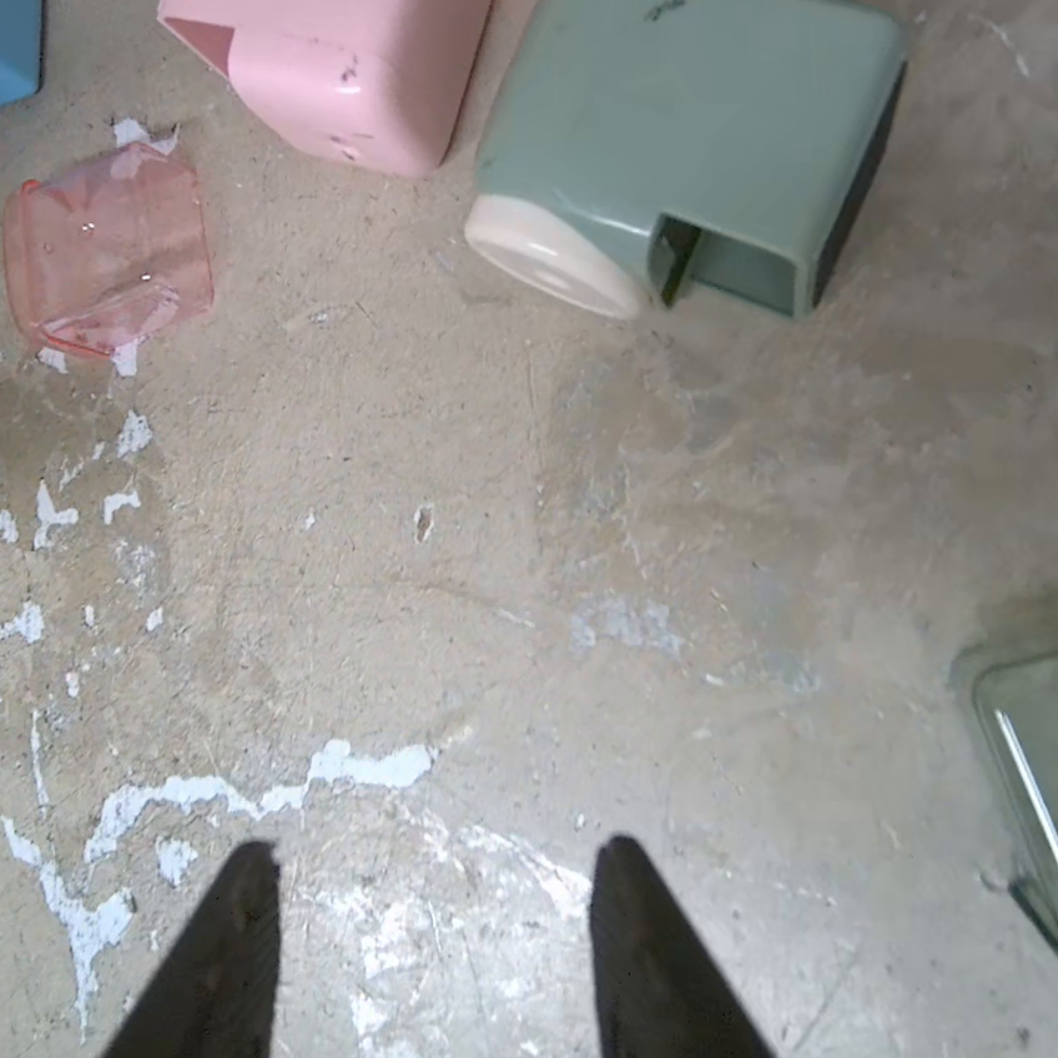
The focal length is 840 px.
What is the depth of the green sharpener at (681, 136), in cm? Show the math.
True size ≈ 8.3 cm
Edge pixels: (483, 132), (883, 142)
Size in pixels = √((883 − 483)² + (142 − 132)²) = 400 px
Distance = focal length × true size / size in pixels = 840 × 8.3 / 400 = 17.4 cm
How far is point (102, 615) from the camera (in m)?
0.286
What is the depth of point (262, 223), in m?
0.281
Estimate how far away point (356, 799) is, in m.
0.244
